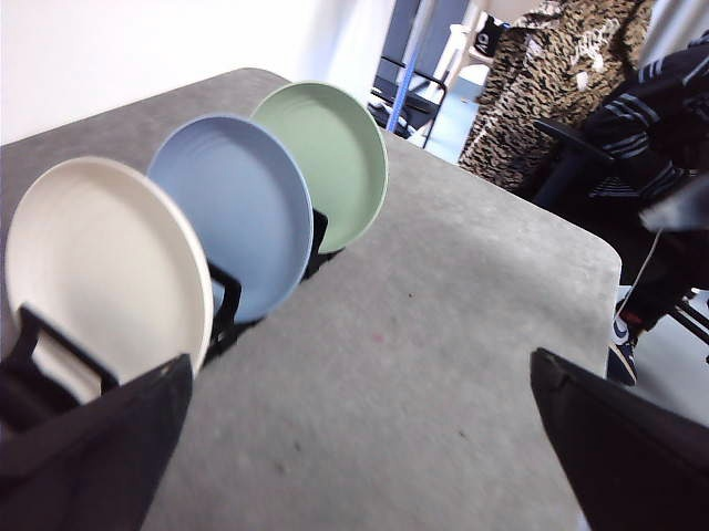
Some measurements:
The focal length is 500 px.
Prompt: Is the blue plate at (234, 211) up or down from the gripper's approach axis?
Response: down

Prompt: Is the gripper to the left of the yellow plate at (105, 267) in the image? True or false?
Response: False

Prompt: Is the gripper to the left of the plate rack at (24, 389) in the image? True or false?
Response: False

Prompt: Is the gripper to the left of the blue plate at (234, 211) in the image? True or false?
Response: False

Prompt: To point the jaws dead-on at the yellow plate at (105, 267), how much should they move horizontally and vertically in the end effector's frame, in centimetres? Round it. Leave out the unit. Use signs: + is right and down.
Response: [-22, 8]

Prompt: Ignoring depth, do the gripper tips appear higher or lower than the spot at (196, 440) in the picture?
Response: Higher

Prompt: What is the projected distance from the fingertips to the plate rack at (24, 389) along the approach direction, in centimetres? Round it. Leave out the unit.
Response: 24

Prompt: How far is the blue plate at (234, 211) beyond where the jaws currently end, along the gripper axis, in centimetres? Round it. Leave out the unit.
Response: 39

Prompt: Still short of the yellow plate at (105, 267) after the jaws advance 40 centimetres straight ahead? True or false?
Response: False

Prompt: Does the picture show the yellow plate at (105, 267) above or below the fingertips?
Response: Above

